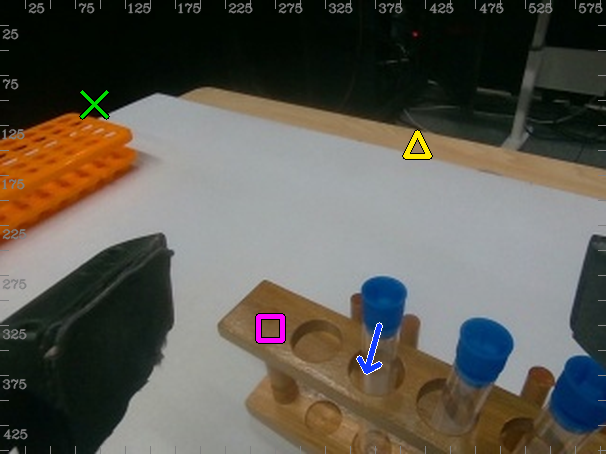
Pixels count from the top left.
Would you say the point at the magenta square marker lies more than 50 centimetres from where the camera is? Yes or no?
No.
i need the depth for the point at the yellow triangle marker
Roughly 52.2 centimetres.
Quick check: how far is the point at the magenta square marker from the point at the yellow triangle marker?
Roughly 40.1 centimetres.
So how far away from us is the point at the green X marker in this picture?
Roughly 128.4 centimetres.
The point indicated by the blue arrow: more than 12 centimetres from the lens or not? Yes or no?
Yes.
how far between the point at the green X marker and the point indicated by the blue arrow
Roughly 136.8 centimetres.
